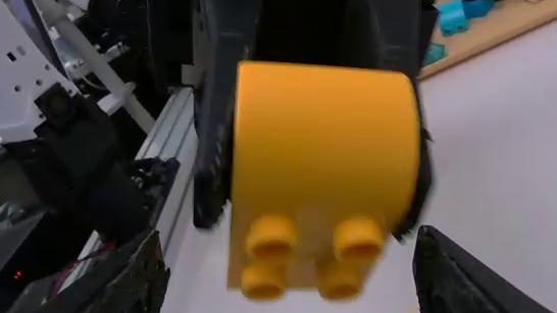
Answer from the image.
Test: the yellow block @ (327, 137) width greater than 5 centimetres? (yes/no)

No

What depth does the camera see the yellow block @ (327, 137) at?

Close to 7 centimetres.

